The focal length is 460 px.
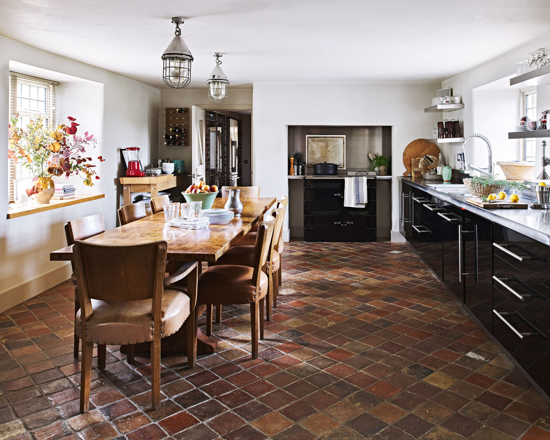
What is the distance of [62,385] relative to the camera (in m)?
2.64

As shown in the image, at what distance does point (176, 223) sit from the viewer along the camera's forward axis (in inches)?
134

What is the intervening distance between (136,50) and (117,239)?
8.35 ft

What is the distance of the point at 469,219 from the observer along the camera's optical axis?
3.55 m

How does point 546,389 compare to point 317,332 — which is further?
point 317,332

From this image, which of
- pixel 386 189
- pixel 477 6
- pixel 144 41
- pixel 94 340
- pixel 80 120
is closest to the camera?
pixel 94 340

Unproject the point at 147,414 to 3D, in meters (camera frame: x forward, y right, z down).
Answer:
(2.34, -0.64, 0.98)

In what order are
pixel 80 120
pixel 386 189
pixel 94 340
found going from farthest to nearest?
pixel 386 189, pixel 80 120, pixel 94 340

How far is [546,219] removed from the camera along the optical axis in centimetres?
278

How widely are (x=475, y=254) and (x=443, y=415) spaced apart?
1471 mm

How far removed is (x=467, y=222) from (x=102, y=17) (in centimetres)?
321

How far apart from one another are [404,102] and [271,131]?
6.80 feet

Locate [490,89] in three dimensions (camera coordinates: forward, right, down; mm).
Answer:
(5555, 2592, -1572)

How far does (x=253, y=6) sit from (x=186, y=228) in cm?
163

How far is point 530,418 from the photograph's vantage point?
226 centimetres

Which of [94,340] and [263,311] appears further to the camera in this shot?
[263,311]

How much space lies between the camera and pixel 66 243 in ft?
16.9

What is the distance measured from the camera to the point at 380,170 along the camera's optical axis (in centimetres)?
724

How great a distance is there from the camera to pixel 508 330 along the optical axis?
279cm

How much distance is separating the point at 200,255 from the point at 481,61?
435cm

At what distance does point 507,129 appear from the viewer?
5477 mm

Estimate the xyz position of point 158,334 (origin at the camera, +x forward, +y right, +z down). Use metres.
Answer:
(2.34, -0.59, 0.58)

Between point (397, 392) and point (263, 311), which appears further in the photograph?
point (263, 311)
